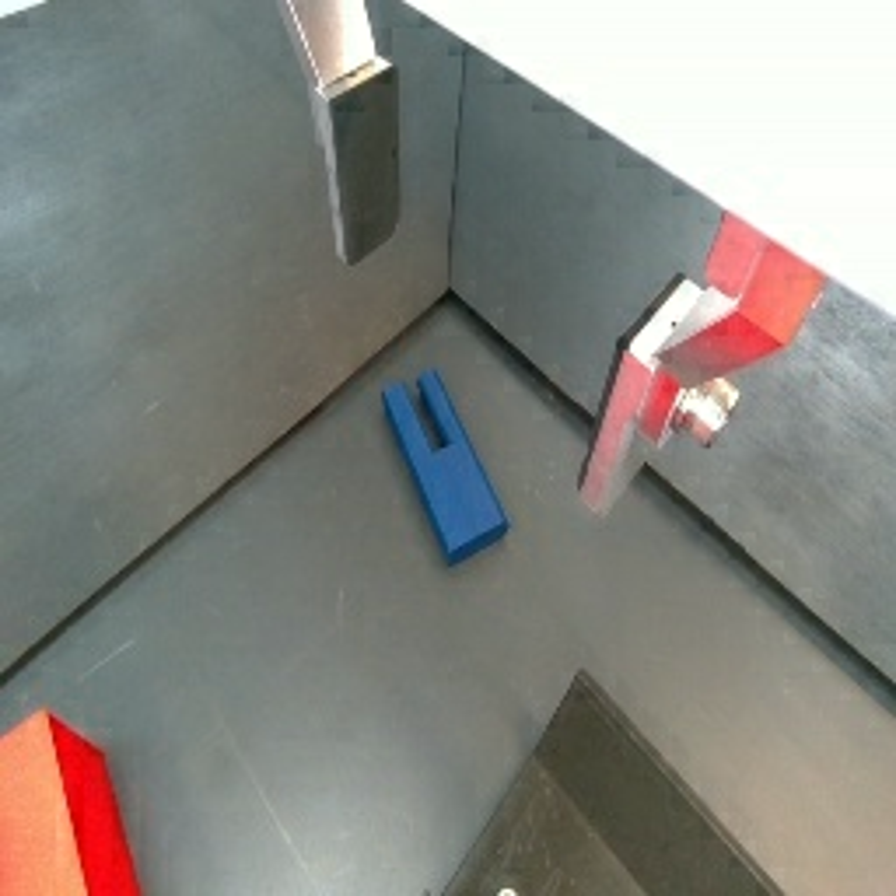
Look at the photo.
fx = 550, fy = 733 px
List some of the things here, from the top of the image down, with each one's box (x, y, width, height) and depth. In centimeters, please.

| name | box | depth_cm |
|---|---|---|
| red block | [662, 214, 164, 168] | 8.8 |
| blue fork-shaped block | [382, 371, 126, 193] | 31.3 |
| dark metal tray | [444, 672, 336, 224] | 24.6 |
| red block | [0, 710, 140, 186] | 20.8 |

